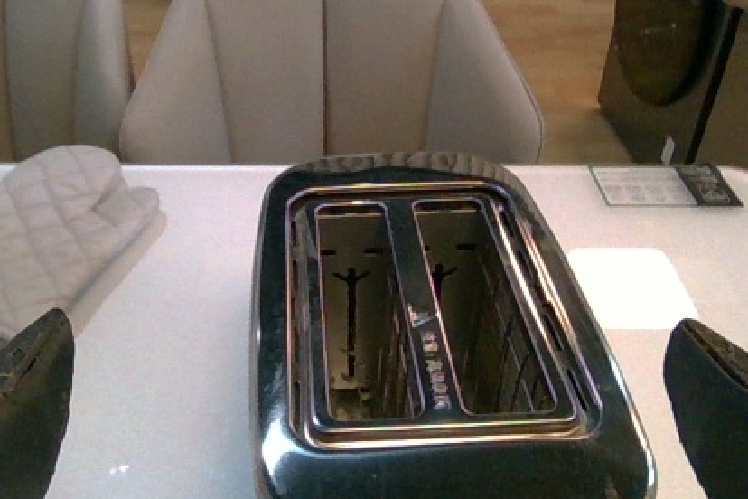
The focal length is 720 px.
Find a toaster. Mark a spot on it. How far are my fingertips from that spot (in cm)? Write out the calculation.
Where the fingertips would meet: at (365, 339), depth ≈ 10.0 cm
Toaster: at (445, 353), depth ≈ 30.7 cm
Ahead = object depth − fingertip depth = 30.7 − 10.0 = 20.7 cm
Right of the fingertips ≈ 5.0 cm
Down from the fingertips ≈ 5.3 cm
Straight-line distance = √(ahead² + right² + down²) = √(20.7² + 5.0² + 5.3²) = 21.9 cm
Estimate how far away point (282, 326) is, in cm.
31.6
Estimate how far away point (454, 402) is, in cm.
28.5
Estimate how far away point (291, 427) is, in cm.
27.5
